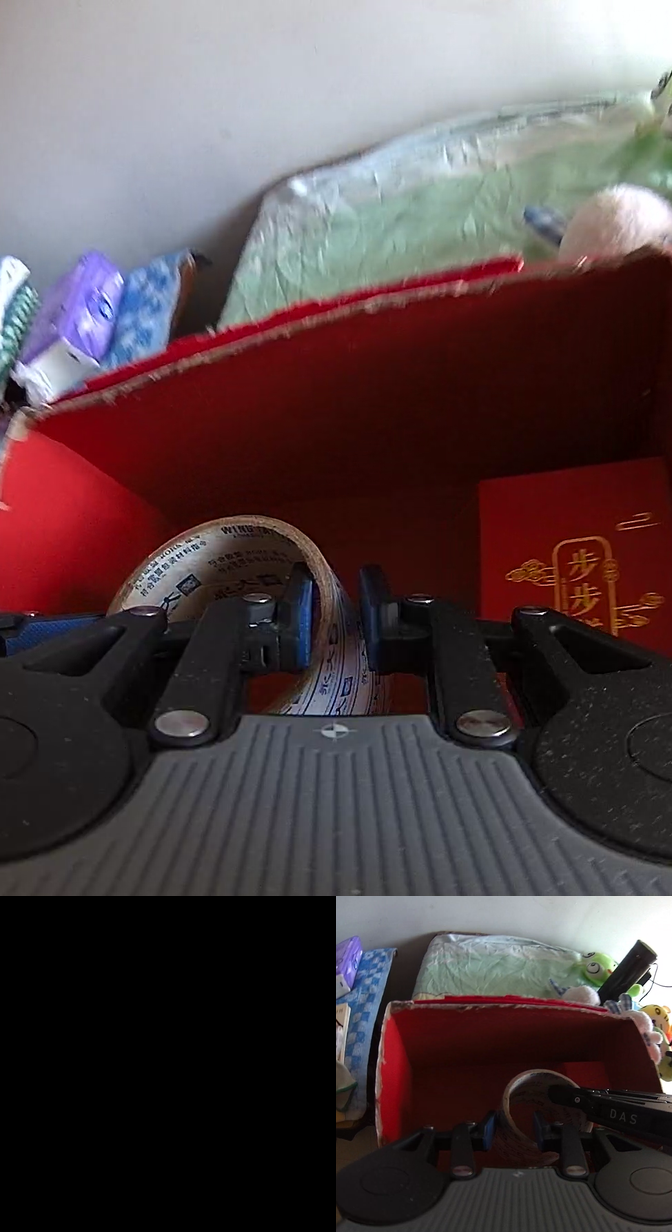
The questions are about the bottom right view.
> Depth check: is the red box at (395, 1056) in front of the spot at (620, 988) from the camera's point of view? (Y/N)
Y.
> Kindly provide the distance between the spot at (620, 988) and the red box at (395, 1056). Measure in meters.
It comes to 0.462 meters.
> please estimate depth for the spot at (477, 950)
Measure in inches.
15.7 inches or so.
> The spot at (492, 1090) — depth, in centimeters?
Roughly 26.2 centimeters.
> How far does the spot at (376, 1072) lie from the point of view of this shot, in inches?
4.3 inches, roughly.
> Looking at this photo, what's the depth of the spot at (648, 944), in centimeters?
Depth: 47.6 centimeters.
